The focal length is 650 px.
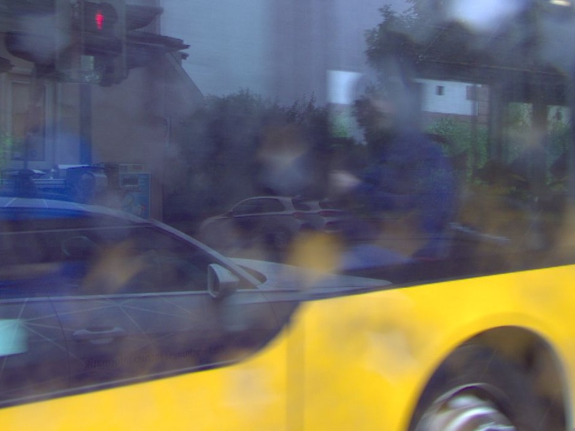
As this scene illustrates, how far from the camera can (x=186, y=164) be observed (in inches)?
78.3

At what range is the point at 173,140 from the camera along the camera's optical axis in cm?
201

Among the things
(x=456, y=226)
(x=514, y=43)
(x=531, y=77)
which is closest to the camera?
(x=456, y=226)

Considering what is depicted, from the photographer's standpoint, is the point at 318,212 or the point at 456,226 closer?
the point at 318,212

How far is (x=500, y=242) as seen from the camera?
251 cm

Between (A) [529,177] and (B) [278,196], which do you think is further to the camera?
(A) [529,177]

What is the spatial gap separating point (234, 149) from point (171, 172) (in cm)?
22

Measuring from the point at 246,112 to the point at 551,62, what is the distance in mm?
5185

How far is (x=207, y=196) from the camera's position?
6.22 feet

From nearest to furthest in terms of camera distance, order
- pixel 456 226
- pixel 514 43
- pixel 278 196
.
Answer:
pixel 278 196 < pixel 456 226 < pixel 514 43

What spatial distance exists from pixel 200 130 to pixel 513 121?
5270 mm

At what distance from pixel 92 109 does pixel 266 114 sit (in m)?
0.57

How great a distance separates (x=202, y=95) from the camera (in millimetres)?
2042

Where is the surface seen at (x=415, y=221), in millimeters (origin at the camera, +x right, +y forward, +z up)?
(452, 2459, -18)

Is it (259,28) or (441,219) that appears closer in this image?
(259,28)

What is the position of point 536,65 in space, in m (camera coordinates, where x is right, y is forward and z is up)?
(2.26, 6.36, 1.35)

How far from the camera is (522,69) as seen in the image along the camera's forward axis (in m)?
6.30

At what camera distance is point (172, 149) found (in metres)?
2.03

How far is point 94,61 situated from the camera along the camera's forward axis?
4.51 feet

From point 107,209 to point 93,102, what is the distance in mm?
555

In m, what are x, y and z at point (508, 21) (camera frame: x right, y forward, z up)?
(1.79, 5.62, 1.54)

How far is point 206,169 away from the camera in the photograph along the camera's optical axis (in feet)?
6.63

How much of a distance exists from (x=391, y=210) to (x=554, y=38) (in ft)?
14.5
